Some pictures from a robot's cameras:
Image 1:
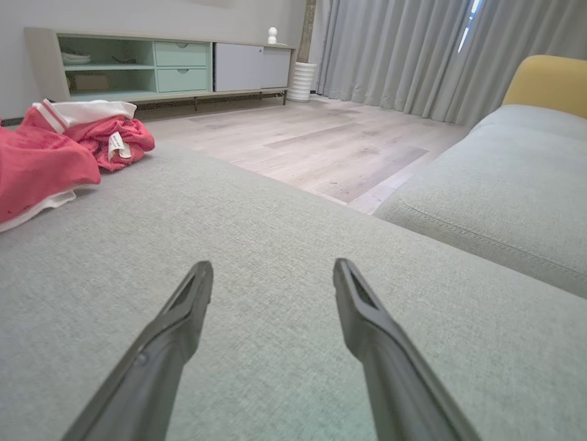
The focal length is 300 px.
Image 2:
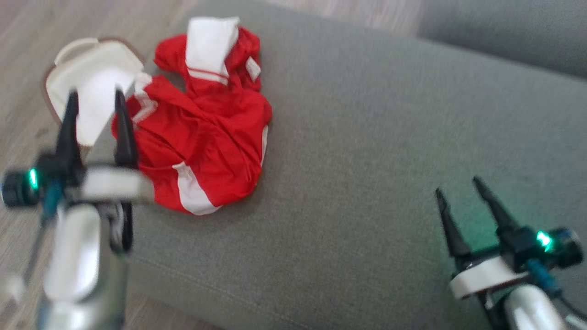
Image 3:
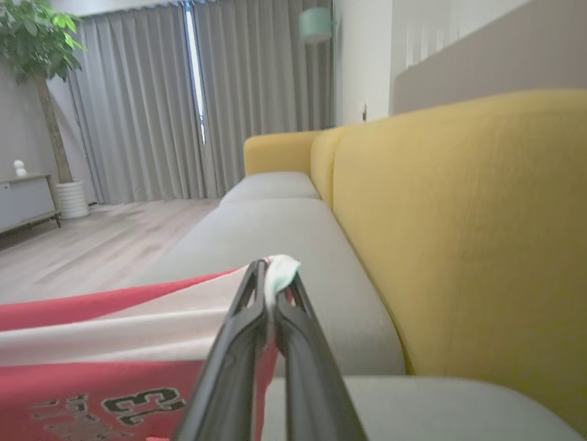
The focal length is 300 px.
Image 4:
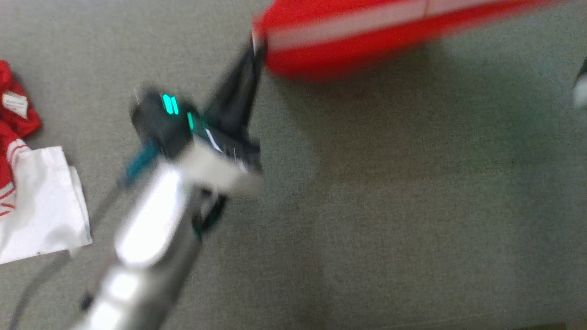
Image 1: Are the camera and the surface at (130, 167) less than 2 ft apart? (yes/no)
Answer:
Yes.
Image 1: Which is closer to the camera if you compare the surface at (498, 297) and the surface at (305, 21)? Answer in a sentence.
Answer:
For the surface at (498, 297) versus the surface at (305, 21), closer to the camera is the surface at (498, 297).
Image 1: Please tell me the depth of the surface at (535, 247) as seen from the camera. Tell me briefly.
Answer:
The surface at (535, 247) sits 1.4 ft from the camera.
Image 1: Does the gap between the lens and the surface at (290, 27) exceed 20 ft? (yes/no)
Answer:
No.
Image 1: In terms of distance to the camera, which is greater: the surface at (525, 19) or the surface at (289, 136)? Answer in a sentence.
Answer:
In terms of distance to the camera, between the surface at (525, 19) and the surface at (289, 136) the larger belongs to the surface at (525, 19).
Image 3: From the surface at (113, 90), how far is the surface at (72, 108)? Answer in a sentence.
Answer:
Going straight from the surface at (113, 90) to the surface at (72, 108) covers 1.7 ft.
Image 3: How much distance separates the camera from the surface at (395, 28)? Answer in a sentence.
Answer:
The surface at (395, 28) has a depth from the camera of 4.9 ft.
